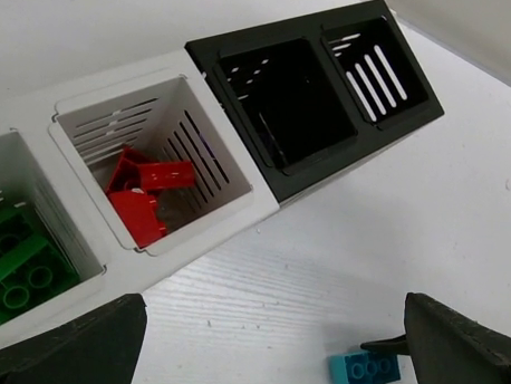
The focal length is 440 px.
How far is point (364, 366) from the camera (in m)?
0.39
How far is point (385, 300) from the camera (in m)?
0.45
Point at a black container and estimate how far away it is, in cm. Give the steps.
Position in the image: (364, 153)
Edges: (283, 21), (359, 160)
Size in the image = √((359 − 283)² + (160 − 21)²) = 158 px
Physical size ≈ 10.5 cm
Depth = focal length × physical size / size in the image = 440 × 10.5 / 158 = 29.2 cm
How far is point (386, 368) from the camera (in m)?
0.40
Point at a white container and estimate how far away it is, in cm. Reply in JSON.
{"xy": [209, 230], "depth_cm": 23.0}
